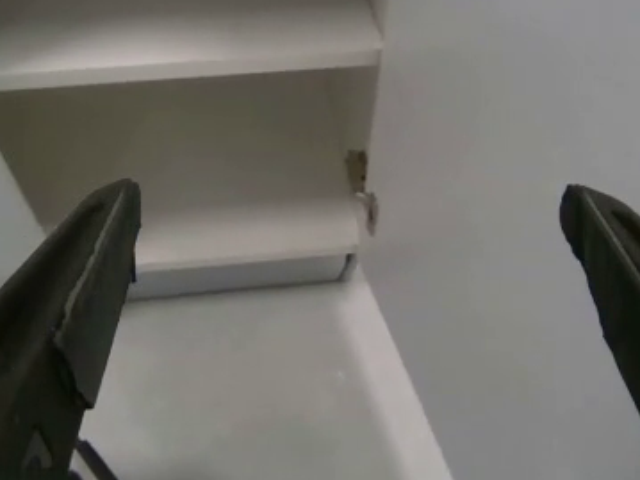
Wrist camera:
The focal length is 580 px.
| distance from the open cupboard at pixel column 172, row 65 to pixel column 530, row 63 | 33 cm |
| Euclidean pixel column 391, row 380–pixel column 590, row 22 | 54 cm |
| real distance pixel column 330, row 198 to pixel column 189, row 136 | 23 cm |
